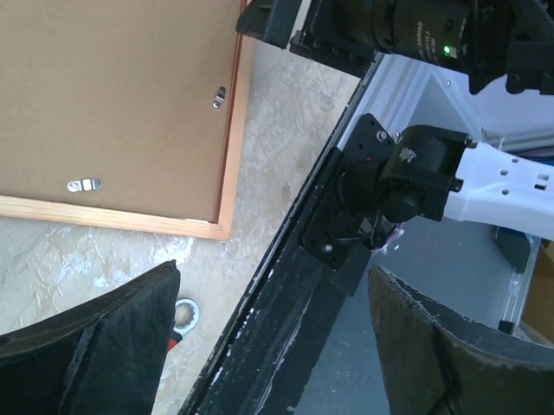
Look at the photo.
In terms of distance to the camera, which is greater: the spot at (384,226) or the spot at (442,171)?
The farther one is the spot at (384,226).
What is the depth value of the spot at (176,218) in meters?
Its depth is about 0.338 m.
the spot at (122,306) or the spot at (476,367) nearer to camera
The spot at (476,367) is nearer the lens.
